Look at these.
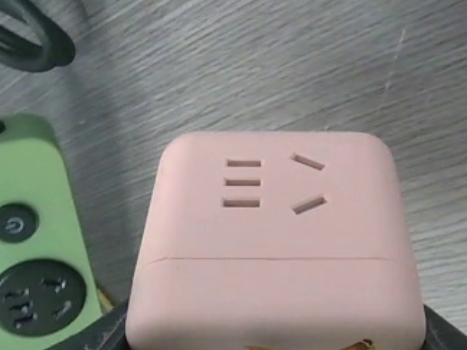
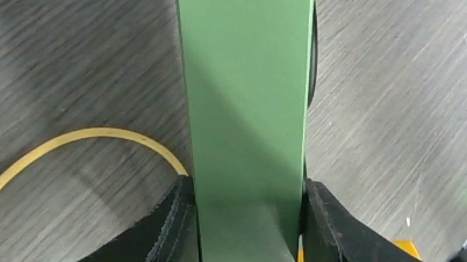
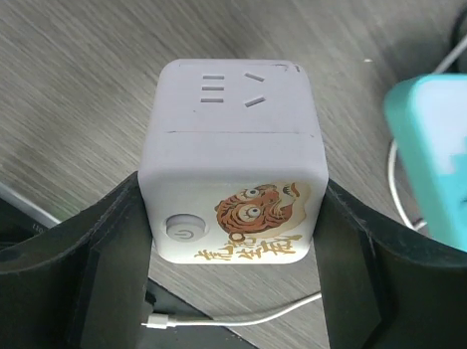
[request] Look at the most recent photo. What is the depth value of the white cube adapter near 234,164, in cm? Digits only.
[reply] 11.1
